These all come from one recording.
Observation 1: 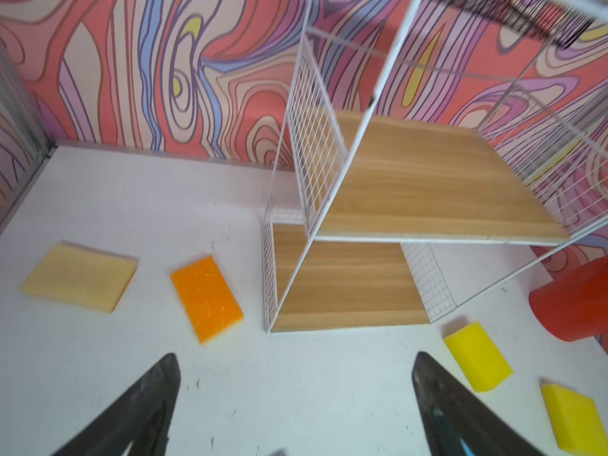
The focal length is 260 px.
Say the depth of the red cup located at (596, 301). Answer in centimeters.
47.6 centimetres
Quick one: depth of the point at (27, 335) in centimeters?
31.7 centimetres
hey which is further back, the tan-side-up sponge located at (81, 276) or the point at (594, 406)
the point at (594, 406)
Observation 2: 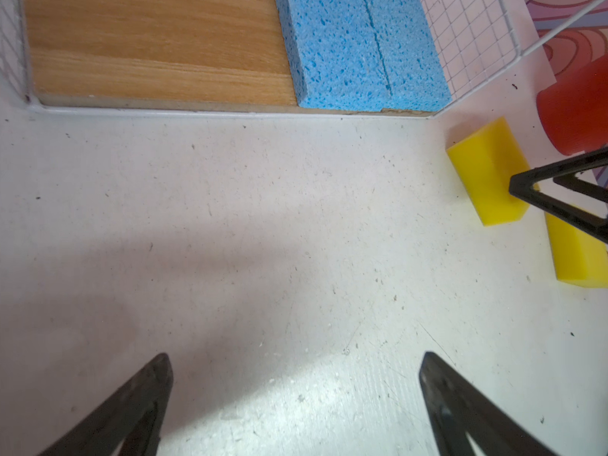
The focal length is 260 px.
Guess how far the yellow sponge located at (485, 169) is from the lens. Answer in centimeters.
24.6 centimetres
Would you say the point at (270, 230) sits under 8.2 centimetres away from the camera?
nope
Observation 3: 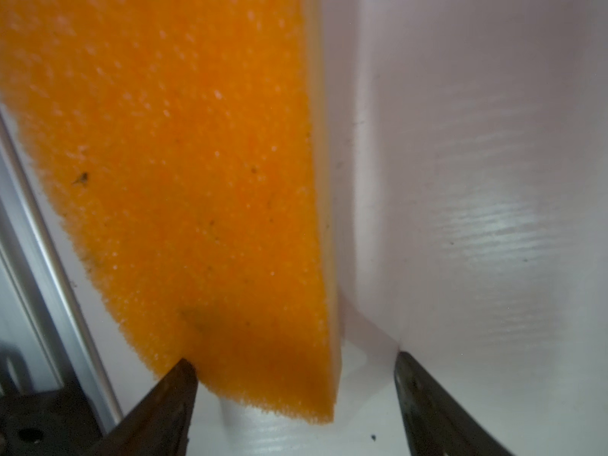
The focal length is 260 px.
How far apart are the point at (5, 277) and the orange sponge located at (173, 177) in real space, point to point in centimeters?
8.5 centimetres
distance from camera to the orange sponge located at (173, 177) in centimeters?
7.2 centimetres
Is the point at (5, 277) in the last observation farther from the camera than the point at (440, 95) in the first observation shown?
nope
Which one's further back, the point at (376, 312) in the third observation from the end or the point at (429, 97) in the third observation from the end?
the point at (429, 97) in the third observation from the end
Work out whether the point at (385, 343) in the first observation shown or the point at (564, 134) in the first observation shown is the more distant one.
the point at (564, 134) in the first observation shown
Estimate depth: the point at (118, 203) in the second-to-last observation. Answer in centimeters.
12.4 centimetres
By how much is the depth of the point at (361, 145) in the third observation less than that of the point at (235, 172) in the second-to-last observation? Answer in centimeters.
7.6 centimetres
